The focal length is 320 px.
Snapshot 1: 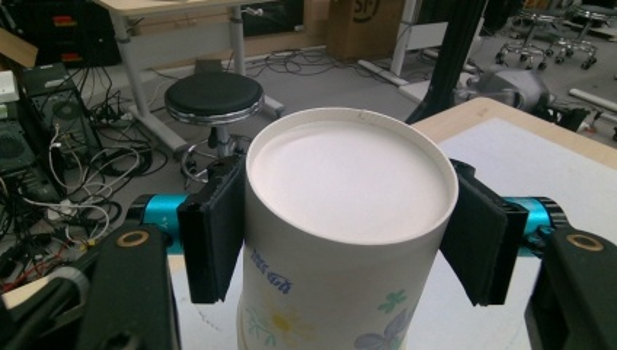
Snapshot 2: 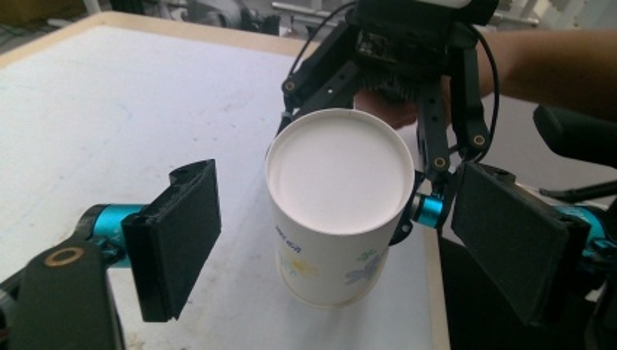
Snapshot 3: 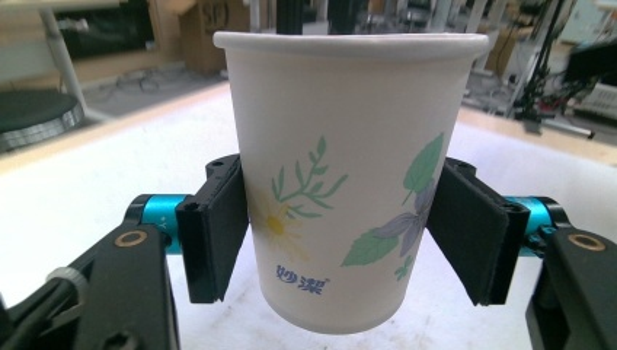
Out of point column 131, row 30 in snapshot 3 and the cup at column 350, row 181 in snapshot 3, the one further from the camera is point column 131, row 30 in snapshot 3.
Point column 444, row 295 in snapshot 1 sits 0.3 m from the camera.
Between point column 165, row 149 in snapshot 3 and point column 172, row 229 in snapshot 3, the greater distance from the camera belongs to point column 165, row 149 in snapshot 3.
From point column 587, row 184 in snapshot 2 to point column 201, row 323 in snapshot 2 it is 1.6 m.
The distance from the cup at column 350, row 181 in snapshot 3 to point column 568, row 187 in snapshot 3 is 0.3 m.
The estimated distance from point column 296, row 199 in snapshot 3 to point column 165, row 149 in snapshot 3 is 0.3 m.
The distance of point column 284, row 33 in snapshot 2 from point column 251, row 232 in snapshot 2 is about 2.0 m.
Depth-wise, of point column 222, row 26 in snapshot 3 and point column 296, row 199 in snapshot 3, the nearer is point column 296, row 199 in snapshot 3.
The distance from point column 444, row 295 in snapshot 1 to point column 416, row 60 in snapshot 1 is 2.7 m.
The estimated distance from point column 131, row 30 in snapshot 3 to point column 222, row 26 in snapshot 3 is 0.7 m.
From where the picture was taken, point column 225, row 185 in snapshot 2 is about 0.3 m away.
